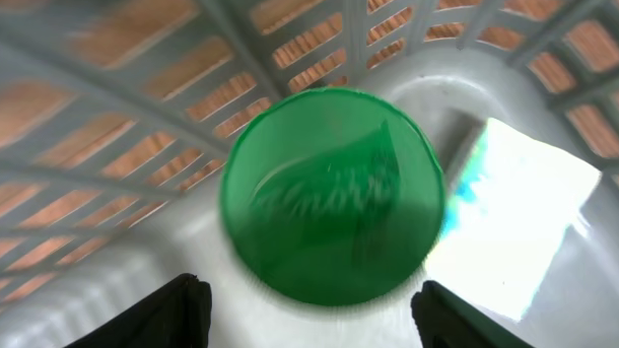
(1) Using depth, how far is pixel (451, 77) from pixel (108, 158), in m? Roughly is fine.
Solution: 0.16
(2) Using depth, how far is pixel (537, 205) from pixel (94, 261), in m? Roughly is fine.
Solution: 0.22
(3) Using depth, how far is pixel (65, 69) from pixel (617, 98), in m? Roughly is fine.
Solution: 0.18
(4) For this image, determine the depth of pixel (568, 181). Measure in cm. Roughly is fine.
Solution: 14
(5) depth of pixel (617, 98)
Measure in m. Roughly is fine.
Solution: 0.13
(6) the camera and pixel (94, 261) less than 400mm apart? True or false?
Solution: True
